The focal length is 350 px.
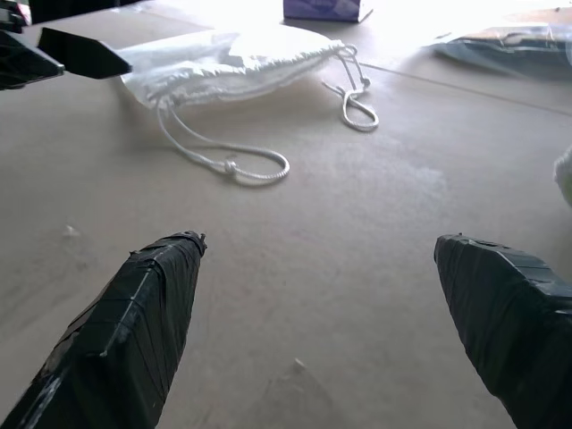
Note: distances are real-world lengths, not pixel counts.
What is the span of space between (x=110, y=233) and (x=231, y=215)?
67mm

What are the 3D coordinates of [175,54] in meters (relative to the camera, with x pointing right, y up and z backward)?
(-0.096, 0.144, -0.318)

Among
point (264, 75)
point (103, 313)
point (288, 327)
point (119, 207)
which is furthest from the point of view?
point (264, 75)

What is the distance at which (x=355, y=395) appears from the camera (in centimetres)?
12.7

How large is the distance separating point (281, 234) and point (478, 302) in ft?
0.389

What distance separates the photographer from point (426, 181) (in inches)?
8.54

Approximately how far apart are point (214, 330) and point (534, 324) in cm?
11.7

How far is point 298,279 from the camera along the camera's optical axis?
0.167 metres

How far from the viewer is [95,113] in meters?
0.298

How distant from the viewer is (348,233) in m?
0.188

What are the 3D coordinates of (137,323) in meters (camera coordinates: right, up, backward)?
(-0.025, -0.019, -0.060)

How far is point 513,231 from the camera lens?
18.3 centimetres

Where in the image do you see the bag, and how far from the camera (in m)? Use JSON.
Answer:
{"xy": [227, 62], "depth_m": 0.296}

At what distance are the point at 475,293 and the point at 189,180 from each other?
184 mm

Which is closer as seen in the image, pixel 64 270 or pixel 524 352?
pixel 524 352

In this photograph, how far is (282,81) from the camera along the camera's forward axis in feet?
0.972

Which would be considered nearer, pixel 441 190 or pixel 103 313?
pixel 103 313

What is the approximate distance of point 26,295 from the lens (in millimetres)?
166
